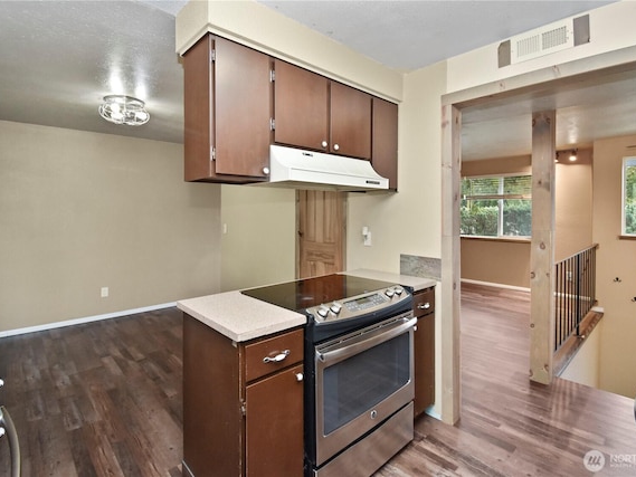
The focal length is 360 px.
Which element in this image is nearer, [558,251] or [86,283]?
[86,283]

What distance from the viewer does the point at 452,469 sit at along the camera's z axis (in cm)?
198

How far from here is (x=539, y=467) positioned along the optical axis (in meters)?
1.98

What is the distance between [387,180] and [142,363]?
2870 mm

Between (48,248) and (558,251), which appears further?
(558,251)

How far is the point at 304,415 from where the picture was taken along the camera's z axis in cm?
166

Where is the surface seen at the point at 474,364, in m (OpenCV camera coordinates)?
(1.52, 1.22, 3.39)

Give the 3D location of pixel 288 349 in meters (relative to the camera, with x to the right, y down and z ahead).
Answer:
(-0.13, 0.49, 1.59)

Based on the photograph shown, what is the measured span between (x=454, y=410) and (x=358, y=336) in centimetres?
118

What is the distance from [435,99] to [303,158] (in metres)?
1.13

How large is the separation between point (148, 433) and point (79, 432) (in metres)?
0.45

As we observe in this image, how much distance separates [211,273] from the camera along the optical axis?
5.68m

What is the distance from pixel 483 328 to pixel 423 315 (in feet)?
8.29

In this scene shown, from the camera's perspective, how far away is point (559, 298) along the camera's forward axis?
12.4 feet

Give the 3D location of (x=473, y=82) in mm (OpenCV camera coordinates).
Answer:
(1002, -1006, 2255)

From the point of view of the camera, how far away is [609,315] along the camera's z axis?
4.76 meters

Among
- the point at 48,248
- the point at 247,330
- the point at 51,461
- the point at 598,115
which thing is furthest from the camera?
the point at 48,248

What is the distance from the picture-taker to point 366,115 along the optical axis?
2442mm

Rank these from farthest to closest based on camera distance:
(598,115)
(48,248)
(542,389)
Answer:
1. (48,248)
2. (598,115)
3. (542,389)

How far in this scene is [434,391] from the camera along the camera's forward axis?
98.6 inches

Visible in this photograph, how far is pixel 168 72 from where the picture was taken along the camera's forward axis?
8.84 feet

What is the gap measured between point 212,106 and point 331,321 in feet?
3.84
